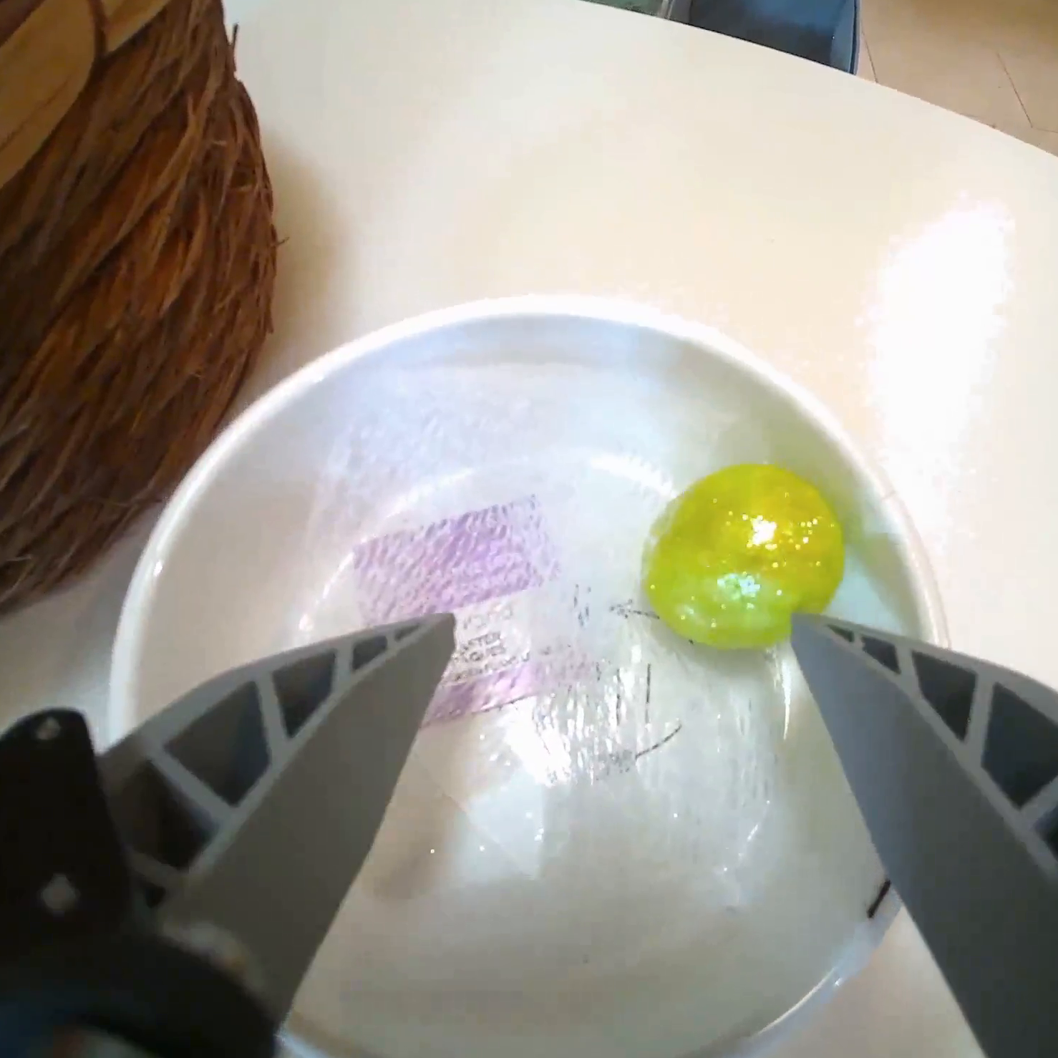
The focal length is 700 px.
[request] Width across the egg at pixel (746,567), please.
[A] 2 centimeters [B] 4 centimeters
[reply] B
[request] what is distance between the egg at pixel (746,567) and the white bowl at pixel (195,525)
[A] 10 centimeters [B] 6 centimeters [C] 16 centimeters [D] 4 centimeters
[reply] A
